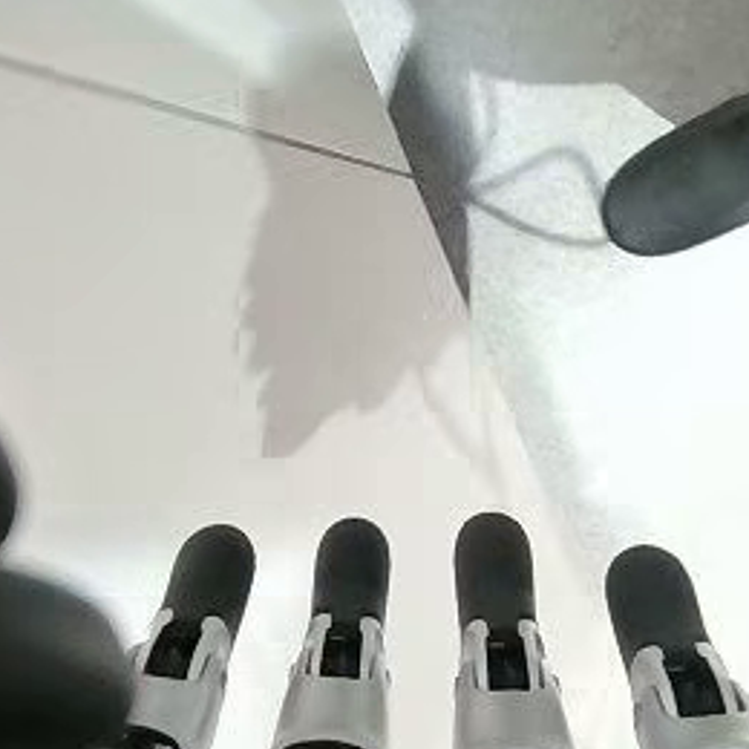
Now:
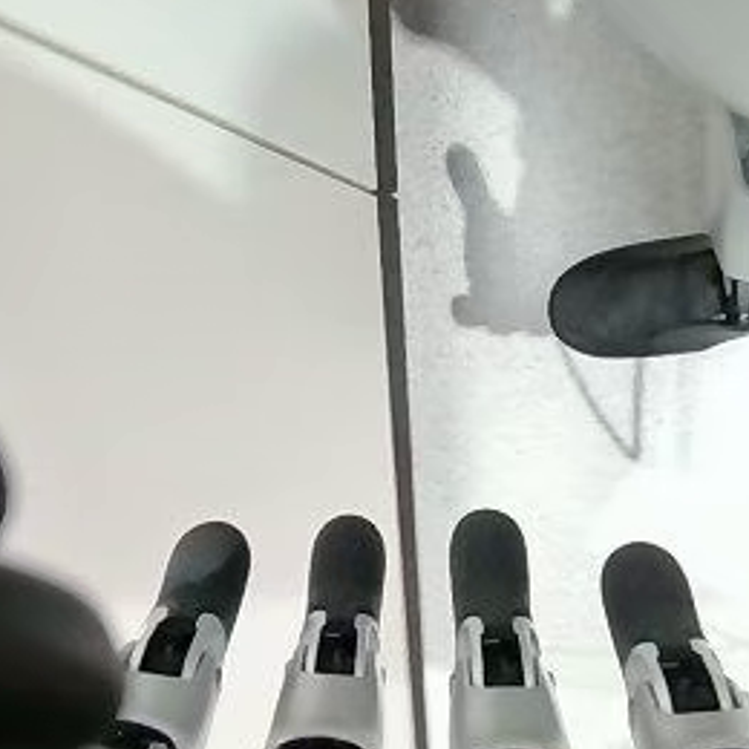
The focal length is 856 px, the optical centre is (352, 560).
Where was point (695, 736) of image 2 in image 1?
on the gripper
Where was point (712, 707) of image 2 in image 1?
on the gripper
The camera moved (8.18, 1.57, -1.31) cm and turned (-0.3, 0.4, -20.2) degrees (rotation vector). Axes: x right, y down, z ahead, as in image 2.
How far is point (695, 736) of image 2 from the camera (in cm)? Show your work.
Same point in image 1: it moves with the camera, so can't triangulate
Estimated depth ≈ 9.5 cm
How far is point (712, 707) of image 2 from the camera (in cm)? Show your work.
Same point in image 1: it moves with the camera, so can't triangulate
Estimated depth ≈ 9.8 cm
